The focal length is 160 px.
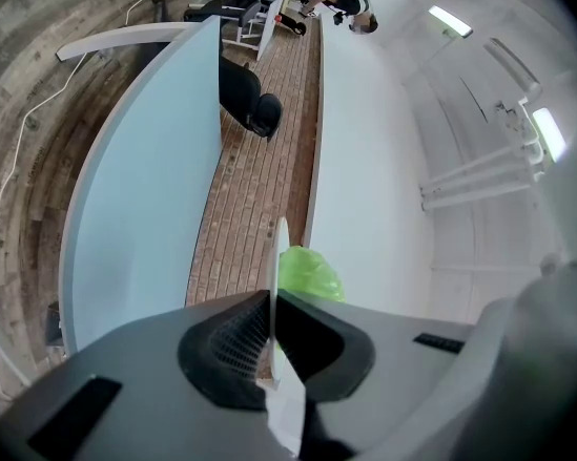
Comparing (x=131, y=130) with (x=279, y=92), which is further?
(x=279, y=92)

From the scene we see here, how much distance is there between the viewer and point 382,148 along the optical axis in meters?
1.260

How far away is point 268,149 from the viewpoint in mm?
1015

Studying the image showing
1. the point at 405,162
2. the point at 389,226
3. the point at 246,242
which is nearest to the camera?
the point at 246,242

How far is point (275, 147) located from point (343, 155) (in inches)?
19.71

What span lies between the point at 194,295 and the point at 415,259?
181.4cm

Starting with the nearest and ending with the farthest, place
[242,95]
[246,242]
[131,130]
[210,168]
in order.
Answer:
[131,130], [242,95], [210,168], [246,242]

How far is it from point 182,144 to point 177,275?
0.533 metres

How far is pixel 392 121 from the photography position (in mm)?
1408

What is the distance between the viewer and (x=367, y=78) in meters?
1.382

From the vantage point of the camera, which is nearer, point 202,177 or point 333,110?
point 202,177

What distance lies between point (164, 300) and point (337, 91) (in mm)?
1945

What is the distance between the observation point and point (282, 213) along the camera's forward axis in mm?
1022

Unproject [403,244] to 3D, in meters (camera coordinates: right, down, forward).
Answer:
(0.997, 0.135, 1.251)

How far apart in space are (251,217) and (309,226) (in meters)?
0.361

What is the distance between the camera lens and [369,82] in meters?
1.377

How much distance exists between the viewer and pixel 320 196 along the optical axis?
38.55 inches

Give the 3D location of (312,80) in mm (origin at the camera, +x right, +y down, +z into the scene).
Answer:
(296, -1547, 1234)

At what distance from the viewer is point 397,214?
124.7 cm

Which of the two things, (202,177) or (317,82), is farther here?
(317,82)

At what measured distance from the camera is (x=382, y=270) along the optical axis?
1.136 m

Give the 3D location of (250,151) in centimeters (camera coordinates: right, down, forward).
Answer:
(-24.9, -53.2, 96.5)

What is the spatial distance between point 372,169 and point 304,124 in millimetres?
673
